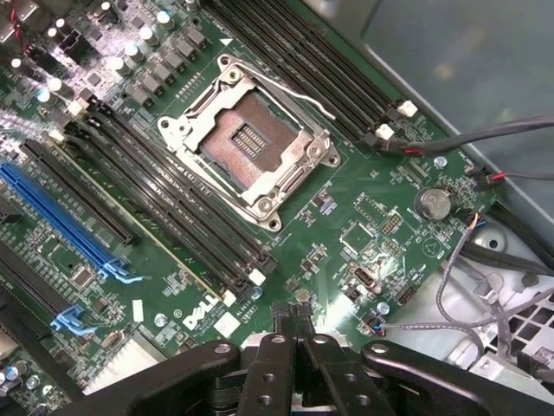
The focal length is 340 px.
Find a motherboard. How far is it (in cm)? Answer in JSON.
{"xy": [195, 182], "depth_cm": 21.6}
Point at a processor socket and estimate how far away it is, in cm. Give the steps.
Position in the image: (245, 138)
Edge pixels: (203, 92), (301, 181)
Size in the image = sqrt((301 - 203)**2 + (181 - 92)**2) = 132 px
Physical size ~ 8.3 cm
Depth = focal length * physical size / size in the image = 340 * 8.3 / 132 = 21.4 cm
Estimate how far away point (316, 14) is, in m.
0.223
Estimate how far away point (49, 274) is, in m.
0.214
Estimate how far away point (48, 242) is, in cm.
21.5
